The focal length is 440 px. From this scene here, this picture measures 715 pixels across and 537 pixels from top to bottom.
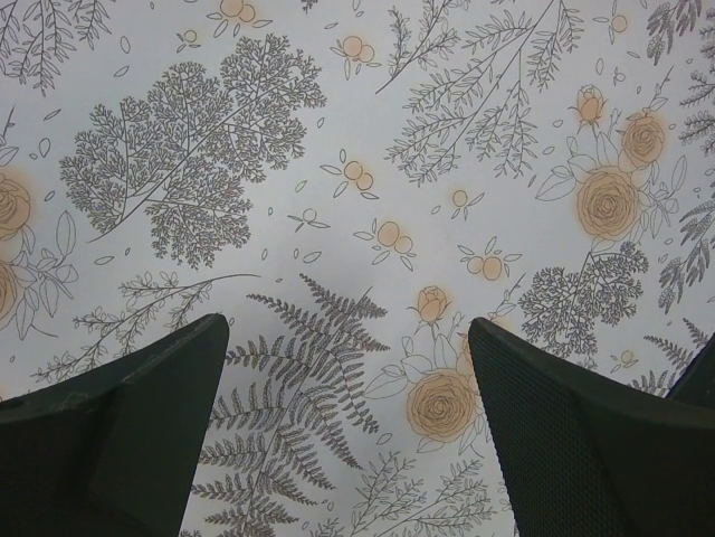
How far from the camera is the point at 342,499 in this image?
236 millimetres

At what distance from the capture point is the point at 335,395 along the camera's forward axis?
230 mm

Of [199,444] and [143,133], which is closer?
[199,444]

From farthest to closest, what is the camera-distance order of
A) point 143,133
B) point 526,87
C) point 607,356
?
point 607,356, point 526,87, point 143,133

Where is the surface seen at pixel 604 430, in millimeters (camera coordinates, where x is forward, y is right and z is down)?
(70, 41, 25)

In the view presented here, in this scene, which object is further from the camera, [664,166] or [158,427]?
[664,166]

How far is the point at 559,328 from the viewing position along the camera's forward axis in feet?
0.811

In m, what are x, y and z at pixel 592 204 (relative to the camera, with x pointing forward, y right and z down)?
(0.244, 0.137, -0.038)

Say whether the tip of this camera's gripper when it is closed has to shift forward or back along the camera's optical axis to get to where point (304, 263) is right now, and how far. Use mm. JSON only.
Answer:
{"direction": "forward", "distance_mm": 72}

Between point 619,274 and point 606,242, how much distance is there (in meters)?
0.021

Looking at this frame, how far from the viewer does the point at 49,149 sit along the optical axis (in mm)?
199

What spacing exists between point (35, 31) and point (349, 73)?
5.61 inches

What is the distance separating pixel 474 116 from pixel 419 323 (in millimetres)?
112

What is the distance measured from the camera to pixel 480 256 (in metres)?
0.236

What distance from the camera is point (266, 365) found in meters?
0.223

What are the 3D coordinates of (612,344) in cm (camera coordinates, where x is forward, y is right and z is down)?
(25.4, 15.4, 4.2)

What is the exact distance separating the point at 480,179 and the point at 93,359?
0.215 meters

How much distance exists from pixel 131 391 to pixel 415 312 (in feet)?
0.546

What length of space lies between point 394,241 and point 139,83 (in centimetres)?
14.3

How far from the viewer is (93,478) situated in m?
0.074

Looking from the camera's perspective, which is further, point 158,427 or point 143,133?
point 143,133

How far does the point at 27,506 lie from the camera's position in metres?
0.062

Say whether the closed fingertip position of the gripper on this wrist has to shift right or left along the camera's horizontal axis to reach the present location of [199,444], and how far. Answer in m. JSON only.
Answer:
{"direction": "left", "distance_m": 0.042}

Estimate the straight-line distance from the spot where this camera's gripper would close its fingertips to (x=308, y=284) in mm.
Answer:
77

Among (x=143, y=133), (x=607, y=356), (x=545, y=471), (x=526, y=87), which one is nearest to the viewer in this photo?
(x=545, y=471)

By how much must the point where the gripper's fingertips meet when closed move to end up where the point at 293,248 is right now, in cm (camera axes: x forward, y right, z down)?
(7.1, -2.6, -3.0)

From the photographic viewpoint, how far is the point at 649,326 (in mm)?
257
